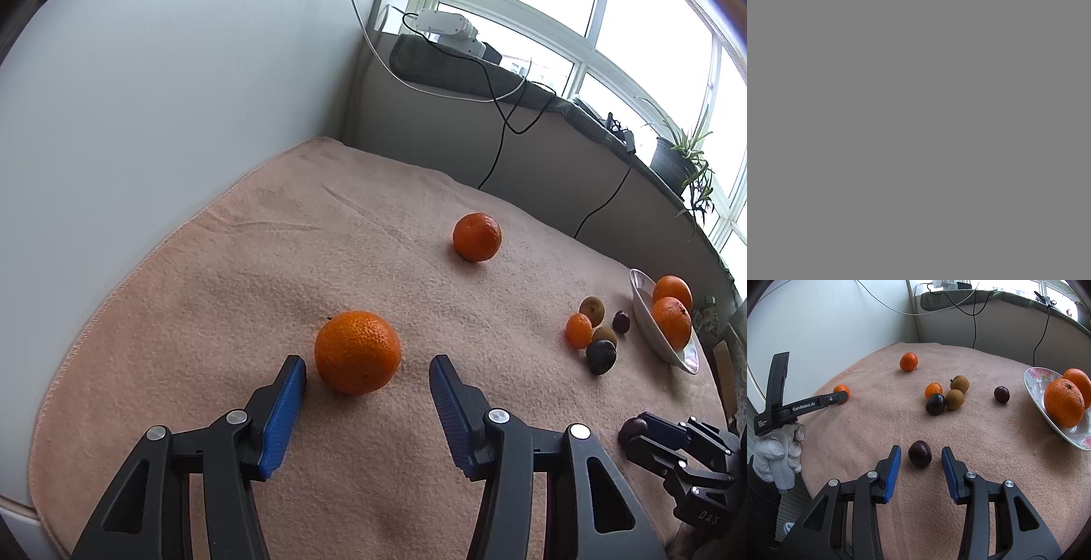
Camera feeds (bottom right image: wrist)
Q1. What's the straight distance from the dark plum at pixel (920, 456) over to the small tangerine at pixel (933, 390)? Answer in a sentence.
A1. I'd say 9.8cm.

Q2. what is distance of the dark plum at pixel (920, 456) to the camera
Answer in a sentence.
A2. The depth is 11.6cm.

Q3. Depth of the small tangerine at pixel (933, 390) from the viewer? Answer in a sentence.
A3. It's 18.0cm away.

